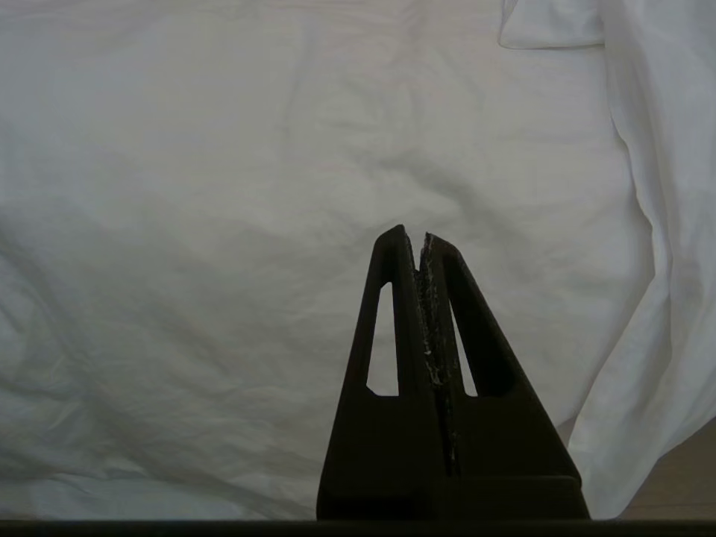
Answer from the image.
Which is nearer to us in this shot, pixel (x=139, y=171) or pixel (x=712, y=307)?
Answer:
pixel (x=712, y=307)
depth from camera for pixel (x=68, y=112)
Give it in inches.
Answer:
13
Is the camera more than 4.8 in away from pixel (x=608, y=314)? (yes/no)
Answer:
Yes
Could you check if pixel (x=626, y=312) is closer to the camera than 6.3 in? (yes/no)
Answer:
No
Say the depth of pixel (x=107, y=161). Give it in inches.
Answer:
13
How far does pixel (x=428, y=165) lie from the point of view of this shot in inches?
Answer:
12
